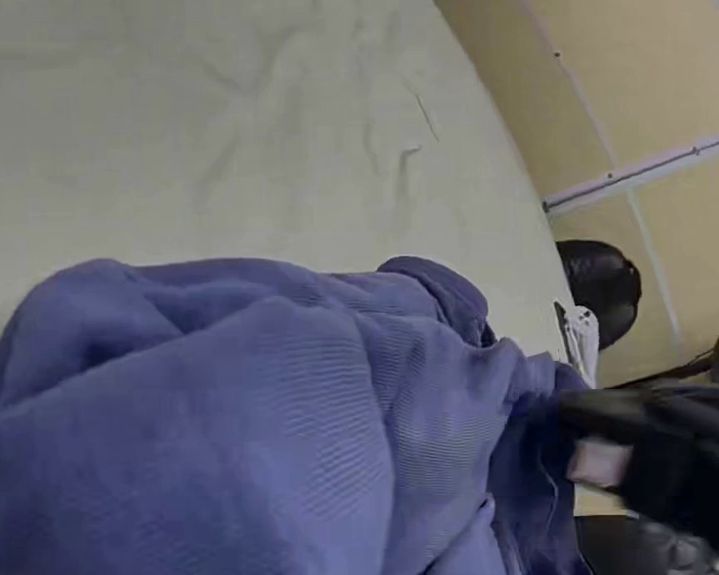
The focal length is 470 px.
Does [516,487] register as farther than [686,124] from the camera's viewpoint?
No

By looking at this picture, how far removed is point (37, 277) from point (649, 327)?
1506mm

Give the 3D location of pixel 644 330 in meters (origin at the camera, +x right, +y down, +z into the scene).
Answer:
(0.856, 0.106, 1.268)

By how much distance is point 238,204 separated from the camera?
15.6 cm

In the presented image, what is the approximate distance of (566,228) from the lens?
1.394 meters

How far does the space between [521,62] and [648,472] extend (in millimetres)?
1620

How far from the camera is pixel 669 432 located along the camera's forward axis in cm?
16.0

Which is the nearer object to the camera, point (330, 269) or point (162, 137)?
point (162, 137)

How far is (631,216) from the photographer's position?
4.271 ft

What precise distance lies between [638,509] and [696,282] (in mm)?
1374

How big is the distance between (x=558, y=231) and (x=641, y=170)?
335mm

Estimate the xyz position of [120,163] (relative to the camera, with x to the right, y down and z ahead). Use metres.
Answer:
(-0.065, -0.036, 0.118)

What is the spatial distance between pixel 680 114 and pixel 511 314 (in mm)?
1318

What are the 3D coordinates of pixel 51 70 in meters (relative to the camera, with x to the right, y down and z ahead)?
(-0.083, -0.064, 0.106)

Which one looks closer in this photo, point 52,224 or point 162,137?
point 52,224

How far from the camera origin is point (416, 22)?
617mm

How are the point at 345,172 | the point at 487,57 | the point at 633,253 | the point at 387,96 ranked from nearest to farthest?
the point at 345,172, the point at 387,96, the point at 633,253, the point at 487,57

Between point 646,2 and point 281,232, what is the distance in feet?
5.857

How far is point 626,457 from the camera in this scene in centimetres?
17.1

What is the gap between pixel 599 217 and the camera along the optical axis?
134.7 centimetres

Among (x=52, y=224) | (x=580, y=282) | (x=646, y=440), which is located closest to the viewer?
(x=52, y=224)

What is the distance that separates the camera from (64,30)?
4.45 inches

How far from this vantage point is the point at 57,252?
0.304 ft
